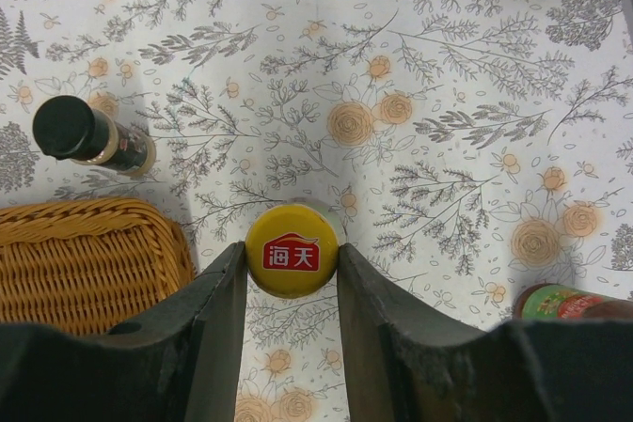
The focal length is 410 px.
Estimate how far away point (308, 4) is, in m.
0.360
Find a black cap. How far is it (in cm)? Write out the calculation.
Location: (70, 130)
Endpoints: (71, 96), (71, 157)
Apparent size = 157 − 96 = 61 px
Physical size ≈ 3.9 cm
Depth = focal length × physical size ÷ apparent size = 410 × 3.9 ÷ 61 = 26.2 cm
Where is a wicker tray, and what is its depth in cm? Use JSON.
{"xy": [67, 266], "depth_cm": 34.6}
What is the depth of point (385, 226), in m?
0.342
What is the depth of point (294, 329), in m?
0.340
